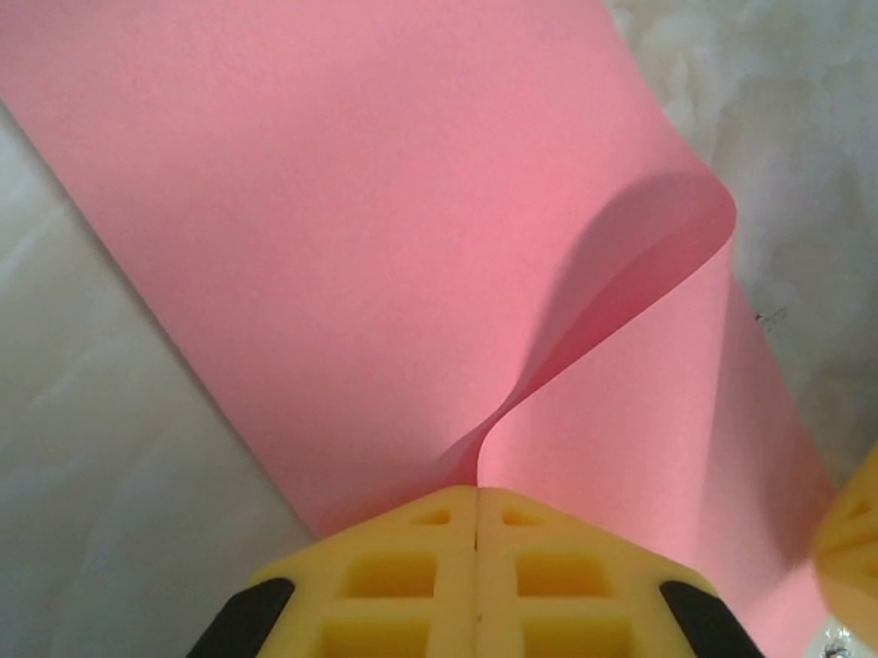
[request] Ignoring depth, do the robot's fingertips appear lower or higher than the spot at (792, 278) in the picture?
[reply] Lower
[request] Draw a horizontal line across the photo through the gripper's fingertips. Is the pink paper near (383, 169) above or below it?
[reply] Above
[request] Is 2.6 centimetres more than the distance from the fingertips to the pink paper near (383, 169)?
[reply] No
